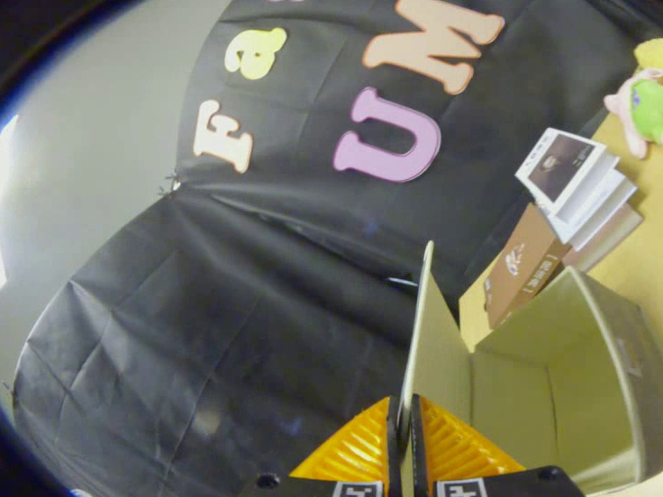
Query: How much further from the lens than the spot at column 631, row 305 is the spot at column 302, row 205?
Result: approx. 824mm
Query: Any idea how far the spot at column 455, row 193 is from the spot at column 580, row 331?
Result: approx. 651mm
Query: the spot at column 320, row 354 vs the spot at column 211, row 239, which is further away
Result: the spot at column 211, row 239
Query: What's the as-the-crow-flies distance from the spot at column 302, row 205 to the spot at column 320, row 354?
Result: approx. 575mm
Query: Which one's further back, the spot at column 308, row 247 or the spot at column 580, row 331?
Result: the spot at column 308, row 247
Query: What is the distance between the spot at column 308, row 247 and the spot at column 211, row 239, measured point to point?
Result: approx. 340mm
